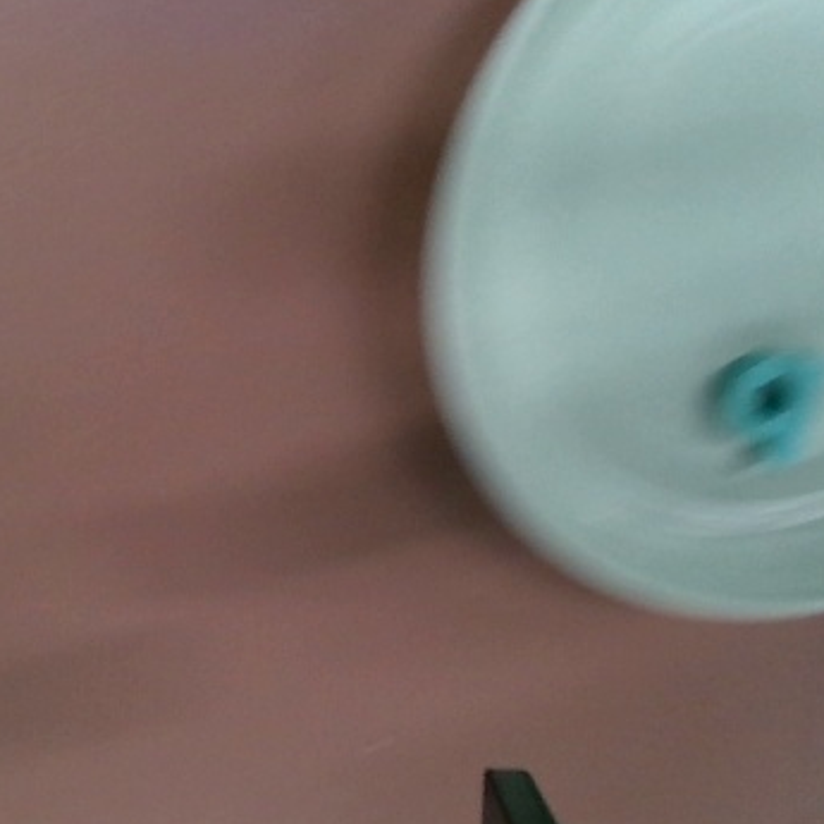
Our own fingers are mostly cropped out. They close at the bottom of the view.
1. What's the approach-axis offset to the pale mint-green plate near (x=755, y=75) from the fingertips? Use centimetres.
7.4 cm along the approach axis.
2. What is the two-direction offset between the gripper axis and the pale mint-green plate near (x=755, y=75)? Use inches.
Go 4.9 in to the right and 5.7 in up.
